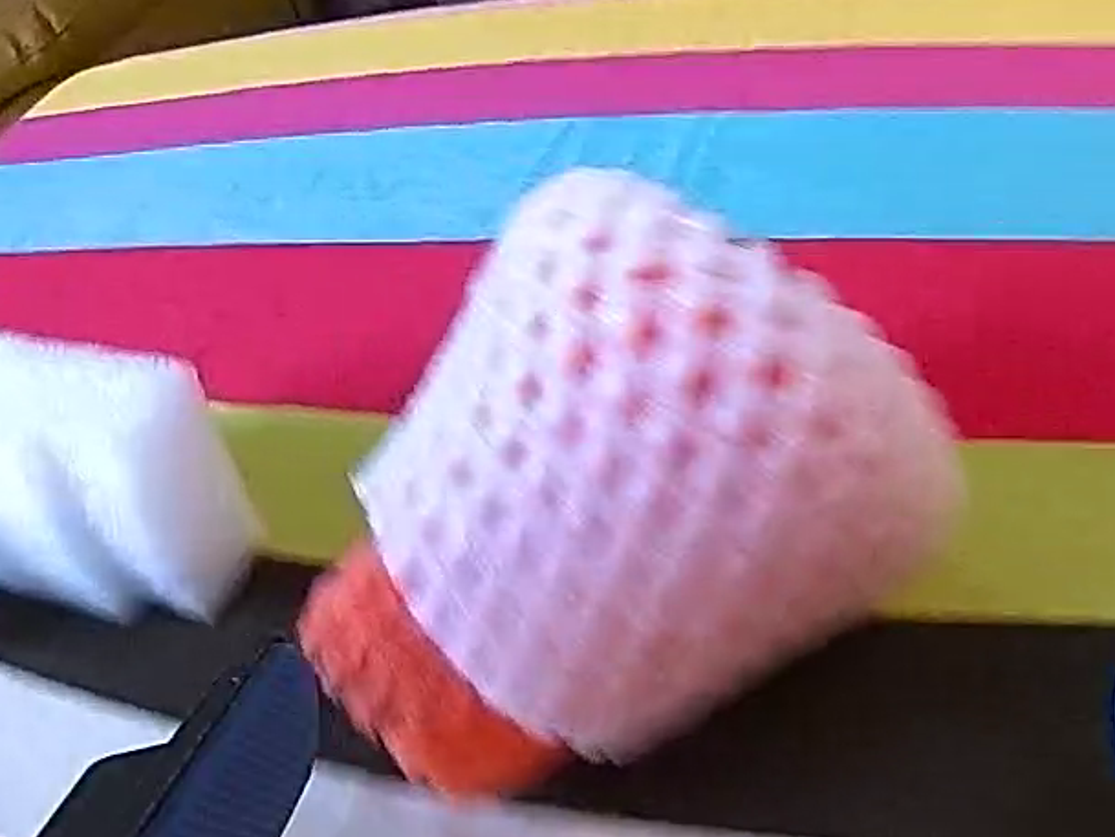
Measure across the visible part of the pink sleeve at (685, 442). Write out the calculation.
True size ≈ 7.0 cm
Endpoints: (511, 720), (796, 268)
Apparent size = √((796 − 511)² + (720 − 268)²) = 534 px
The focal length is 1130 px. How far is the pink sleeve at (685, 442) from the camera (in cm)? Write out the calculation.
Depth = focal length × true size / apparent size = 1130 × 7.0 / 534 = 14.8 cm
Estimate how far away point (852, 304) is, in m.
0.25
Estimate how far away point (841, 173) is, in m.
0.29
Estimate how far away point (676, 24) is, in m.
0.37
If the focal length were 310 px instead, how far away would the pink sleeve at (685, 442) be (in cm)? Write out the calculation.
Depth = focal length × true size / apparent size = 310 × 7.0 / 534 = 4.1 cm
